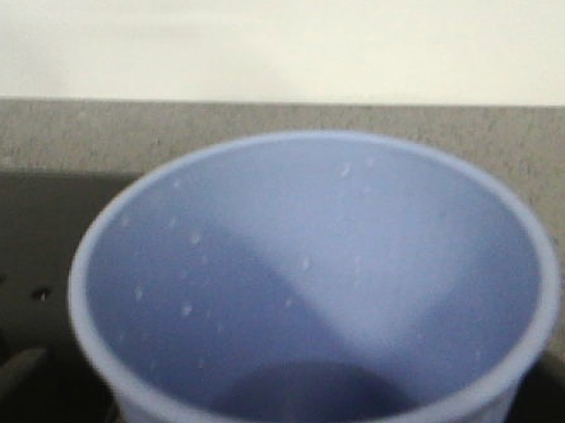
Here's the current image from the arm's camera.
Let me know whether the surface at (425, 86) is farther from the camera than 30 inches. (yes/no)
No
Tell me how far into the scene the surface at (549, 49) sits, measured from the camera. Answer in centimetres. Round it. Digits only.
36
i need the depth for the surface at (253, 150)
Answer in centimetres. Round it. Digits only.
13
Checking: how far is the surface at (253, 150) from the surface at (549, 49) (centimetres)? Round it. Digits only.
29
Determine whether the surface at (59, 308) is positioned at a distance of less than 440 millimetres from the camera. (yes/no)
Yes
